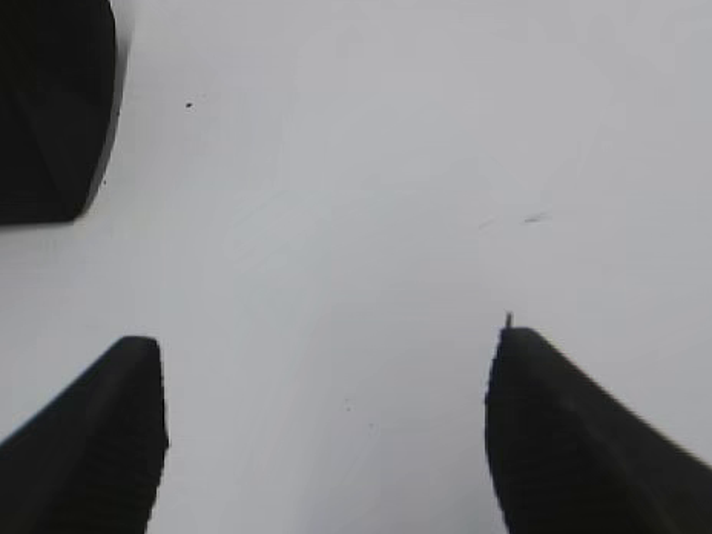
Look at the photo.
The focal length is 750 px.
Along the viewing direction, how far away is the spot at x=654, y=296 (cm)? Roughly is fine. 37cm
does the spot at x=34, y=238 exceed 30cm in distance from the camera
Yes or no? yes
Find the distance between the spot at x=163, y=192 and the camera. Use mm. 418mm
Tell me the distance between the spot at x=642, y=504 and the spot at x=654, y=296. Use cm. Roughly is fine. 32cm
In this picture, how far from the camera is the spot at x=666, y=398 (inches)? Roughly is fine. 14in
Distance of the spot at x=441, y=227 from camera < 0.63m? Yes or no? yes
